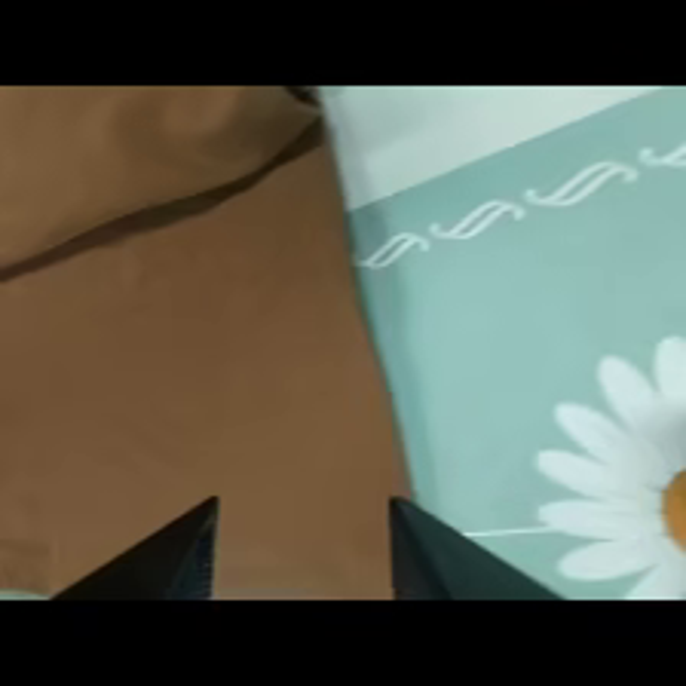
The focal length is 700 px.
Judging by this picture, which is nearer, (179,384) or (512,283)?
(512,283)

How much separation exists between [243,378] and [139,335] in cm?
6.6

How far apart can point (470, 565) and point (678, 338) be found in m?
0.130

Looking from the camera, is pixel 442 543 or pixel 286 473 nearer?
pixel 442 543

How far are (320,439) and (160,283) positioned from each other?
10.9 cm

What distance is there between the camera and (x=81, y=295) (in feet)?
1.214

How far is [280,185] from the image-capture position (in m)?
0.289

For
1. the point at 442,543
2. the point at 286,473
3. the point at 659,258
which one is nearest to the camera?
the point at 442,543

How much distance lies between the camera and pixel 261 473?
1.112 ft

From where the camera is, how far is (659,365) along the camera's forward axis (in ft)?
0.768

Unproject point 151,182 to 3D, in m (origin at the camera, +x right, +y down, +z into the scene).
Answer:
(-0.067, -0.091, 0.320)

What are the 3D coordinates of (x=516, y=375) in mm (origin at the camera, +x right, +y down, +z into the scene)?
(81, -2, 261)

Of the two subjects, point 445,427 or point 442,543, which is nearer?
point 442,543

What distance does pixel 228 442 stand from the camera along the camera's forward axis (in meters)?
0.346

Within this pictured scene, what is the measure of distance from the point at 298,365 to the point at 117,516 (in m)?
0.152

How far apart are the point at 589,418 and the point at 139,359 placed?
0.218 metres

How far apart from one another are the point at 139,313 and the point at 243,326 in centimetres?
6.4

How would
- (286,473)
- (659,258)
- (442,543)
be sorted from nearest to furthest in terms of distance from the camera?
(442,543) < (659,258) < (286,473)

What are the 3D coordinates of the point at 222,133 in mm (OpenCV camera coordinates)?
(-31, -102, 290)

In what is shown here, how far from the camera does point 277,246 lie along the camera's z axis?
0.299 metres

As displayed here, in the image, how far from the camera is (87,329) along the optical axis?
14.75 inches

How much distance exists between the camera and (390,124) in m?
0.255

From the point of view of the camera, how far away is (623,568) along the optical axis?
0.261 metres
